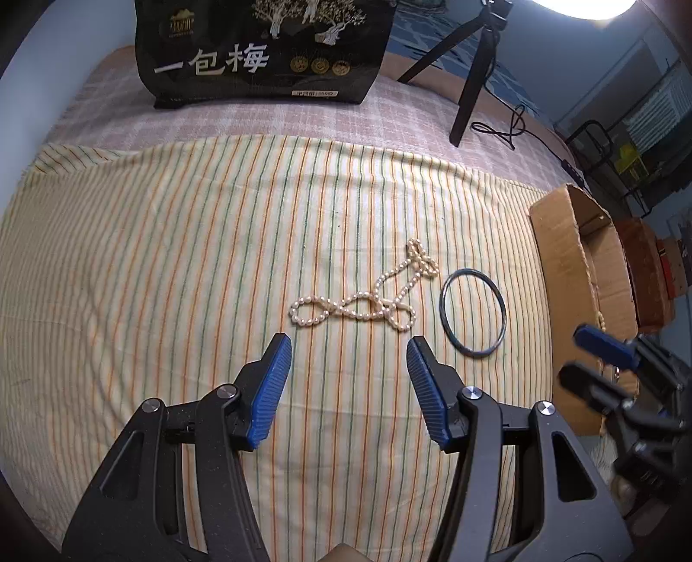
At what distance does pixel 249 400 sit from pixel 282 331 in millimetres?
82

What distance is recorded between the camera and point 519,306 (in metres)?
0.206

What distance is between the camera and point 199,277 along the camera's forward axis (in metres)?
0.150

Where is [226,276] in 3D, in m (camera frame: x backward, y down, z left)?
(-0.155, 0.002, 0.075)

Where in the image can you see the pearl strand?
(368, 294)

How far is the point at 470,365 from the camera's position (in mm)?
176

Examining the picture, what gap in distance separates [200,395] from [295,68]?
0.274 metres

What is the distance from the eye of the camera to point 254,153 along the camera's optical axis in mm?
189

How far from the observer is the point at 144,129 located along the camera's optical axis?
0.173 metres

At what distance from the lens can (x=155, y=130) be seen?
176 mm

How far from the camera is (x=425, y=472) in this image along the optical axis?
0.142 metres

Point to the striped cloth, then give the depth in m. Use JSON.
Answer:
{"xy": [173, 259], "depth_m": 0.148}

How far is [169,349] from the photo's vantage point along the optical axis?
13.0 cm

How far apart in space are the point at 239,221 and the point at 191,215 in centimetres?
3.7

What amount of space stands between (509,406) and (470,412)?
0.058 ft

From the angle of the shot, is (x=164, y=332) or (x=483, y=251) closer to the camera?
(x=164, y=332)

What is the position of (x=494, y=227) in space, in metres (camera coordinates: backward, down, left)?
(-0.229, -0.045, -0.144)

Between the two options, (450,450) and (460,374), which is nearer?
(450,450)

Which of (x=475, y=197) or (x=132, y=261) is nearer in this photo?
(x=132, y=261)
